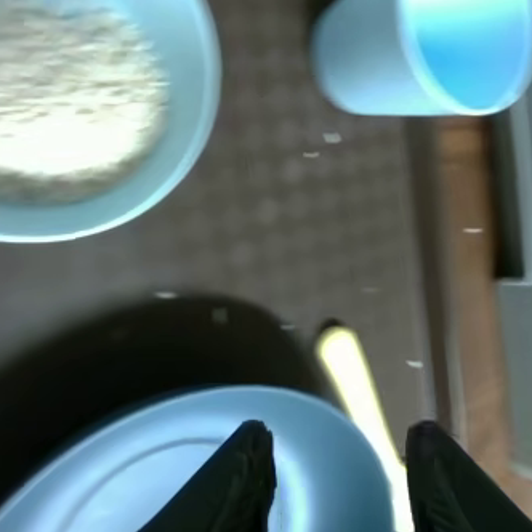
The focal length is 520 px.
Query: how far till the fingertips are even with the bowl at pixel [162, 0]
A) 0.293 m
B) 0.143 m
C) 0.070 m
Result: B
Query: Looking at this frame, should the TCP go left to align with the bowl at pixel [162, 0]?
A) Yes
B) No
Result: A
